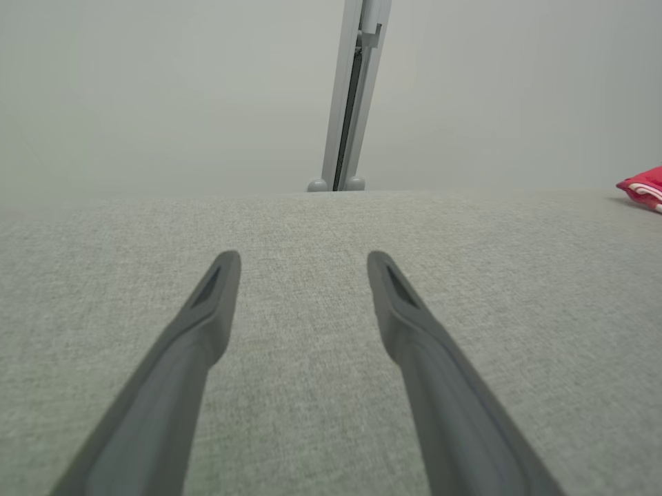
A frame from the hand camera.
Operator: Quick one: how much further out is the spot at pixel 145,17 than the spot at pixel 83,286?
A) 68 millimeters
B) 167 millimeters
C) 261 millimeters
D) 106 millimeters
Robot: C
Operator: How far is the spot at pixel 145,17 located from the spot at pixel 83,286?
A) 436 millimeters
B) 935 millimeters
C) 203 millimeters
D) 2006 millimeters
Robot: A
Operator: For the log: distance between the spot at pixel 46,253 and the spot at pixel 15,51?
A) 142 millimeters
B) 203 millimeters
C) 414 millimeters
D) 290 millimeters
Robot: C
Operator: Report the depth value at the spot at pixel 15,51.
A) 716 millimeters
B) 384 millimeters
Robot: B
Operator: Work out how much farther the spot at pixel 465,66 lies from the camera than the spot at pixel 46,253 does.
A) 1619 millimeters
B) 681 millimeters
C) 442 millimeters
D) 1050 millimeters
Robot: C
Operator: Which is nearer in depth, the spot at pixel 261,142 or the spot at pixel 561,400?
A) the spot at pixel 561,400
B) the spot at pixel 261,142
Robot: A
